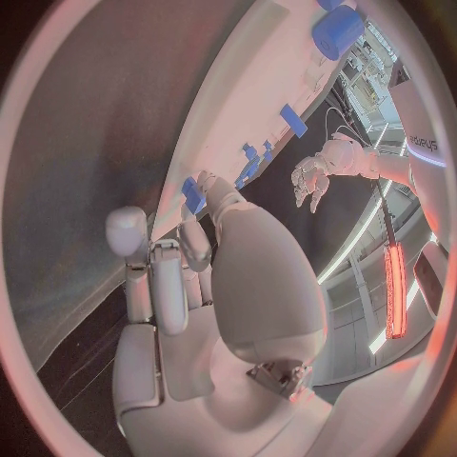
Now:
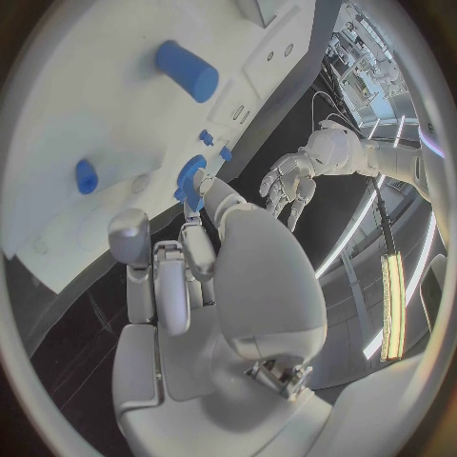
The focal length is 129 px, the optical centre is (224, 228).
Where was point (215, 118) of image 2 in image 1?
[275, 133]
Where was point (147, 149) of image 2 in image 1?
[254, 147]
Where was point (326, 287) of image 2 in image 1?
[333, 288]
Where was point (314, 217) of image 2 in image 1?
[325, 216]
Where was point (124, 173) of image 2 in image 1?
[244, 157]
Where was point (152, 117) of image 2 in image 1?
[266, 132]
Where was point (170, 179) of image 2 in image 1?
[240, 169]
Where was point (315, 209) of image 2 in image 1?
[326, 209]
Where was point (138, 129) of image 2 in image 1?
[261, 136]
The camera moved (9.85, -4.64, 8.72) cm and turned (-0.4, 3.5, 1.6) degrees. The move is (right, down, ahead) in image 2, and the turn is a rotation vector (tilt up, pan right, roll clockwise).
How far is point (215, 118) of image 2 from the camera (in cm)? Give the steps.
In image 1: (275, 133)
Lens distortion: too large to triangulate
Estimated depth ≈ 14.5 cm
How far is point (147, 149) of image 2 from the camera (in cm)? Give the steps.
In image 1: (254, 147)
Lens distortion: too large to triangulate
Estimated depth ≈ 9.1 cm
